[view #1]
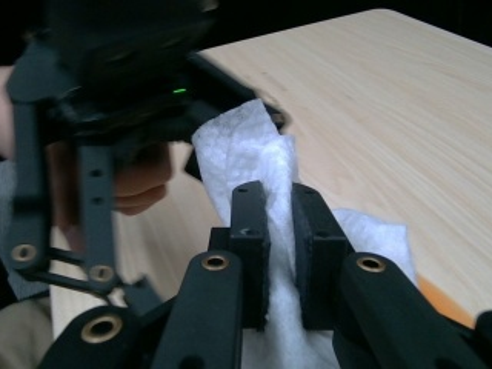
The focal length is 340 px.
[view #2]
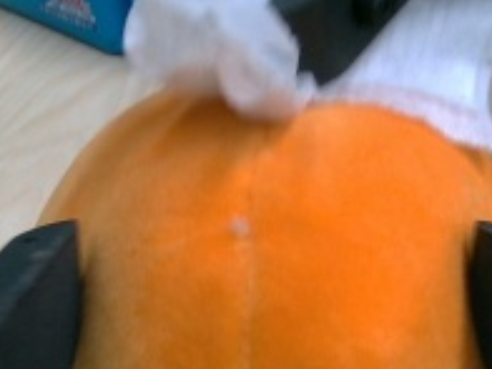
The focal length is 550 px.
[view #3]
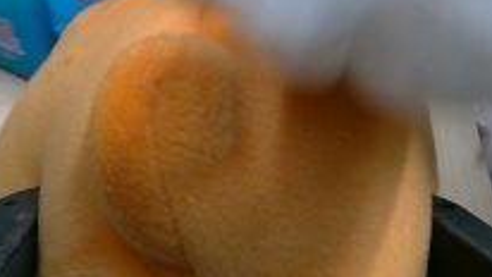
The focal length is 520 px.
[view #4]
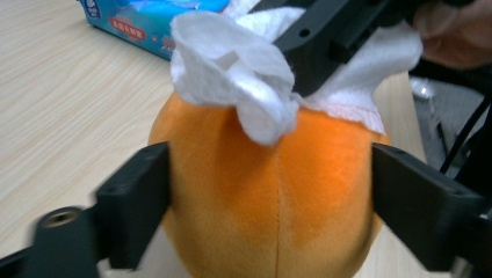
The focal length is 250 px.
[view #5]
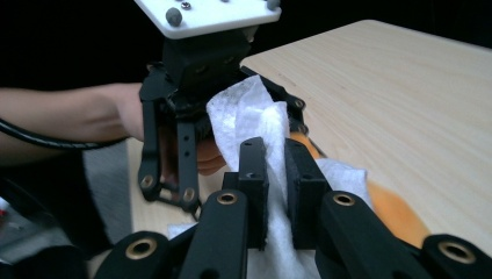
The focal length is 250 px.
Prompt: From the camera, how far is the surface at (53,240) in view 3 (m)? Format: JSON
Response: {"answer_m": 0.074}

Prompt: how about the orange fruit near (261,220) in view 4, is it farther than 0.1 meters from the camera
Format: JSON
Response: {"answer": false}

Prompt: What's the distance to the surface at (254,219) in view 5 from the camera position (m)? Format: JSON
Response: {"answer_m": 0.076}

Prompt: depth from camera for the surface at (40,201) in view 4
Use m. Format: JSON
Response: {"answer_m": 0.171}

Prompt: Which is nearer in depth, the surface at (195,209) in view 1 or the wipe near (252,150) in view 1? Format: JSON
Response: {"answer": "wipe near (252,150) in view 1"}

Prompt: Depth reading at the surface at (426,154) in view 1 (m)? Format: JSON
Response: {"answer_m": 0.323}

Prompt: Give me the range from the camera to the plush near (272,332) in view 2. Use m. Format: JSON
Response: {"answer_m": 0.073}

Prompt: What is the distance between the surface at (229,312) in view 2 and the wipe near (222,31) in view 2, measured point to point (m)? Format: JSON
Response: {"answer_m": 0.045}

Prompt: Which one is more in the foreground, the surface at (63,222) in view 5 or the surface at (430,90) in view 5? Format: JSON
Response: {"answer": "surface at (430,90) in view 5"}

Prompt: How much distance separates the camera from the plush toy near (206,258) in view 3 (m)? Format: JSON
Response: {"answer_m": 0.066}

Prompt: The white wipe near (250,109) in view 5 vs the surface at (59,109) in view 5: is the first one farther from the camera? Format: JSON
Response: {"answer": false}

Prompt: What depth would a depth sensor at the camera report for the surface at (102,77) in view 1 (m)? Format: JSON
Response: {"answer_m": 0.118}

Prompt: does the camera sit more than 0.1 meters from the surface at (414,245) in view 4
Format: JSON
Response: {"answer": false}

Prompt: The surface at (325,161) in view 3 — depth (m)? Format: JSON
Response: {"answer_m": 0.070}

